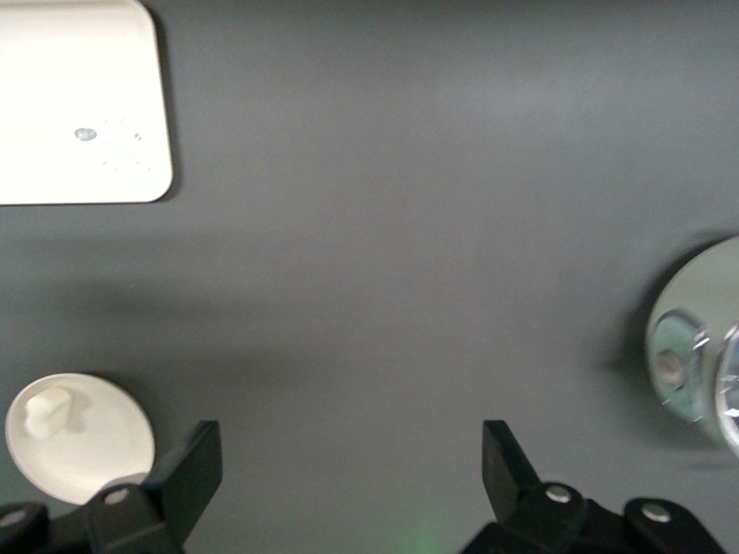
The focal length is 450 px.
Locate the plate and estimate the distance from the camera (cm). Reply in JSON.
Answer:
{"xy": [111, 456], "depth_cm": 61.5}

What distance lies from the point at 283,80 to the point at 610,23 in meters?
0.361

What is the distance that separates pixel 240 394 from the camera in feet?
1.952

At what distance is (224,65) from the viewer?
50.1 centimetres

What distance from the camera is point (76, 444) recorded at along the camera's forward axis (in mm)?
614

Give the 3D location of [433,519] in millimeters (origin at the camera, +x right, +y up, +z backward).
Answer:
(87, -343, -631)

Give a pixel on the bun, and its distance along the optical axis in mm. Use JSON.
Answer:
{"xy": [49, 413], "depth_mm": 563}

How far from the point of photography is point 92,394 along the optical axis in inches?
23.30

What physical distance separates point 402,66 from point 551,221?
0.811 ft

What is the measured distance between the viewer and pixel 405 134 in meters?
0.511

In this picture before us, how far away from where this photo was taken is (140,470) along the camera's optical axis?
0.617 m

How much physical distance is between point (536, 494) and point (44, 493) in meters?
0.785

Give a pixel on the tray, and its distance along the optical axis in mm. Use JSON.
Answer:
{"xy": [75, 104], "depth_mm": 515}

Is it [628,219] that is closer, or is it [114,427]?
[628,219]

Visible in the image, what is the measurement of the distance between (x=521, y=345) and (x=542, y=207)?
0.572 feet

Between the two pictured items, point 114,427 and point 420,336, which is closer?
point 420,336

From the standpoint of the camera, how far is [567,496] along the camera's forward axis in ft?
0.333

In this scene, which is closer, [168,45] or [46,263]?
[168,45]

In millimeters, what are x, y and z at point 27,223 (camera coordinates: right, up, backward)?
(-431, 69, -552)

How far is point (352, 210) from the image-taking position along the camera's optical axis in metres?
0.534
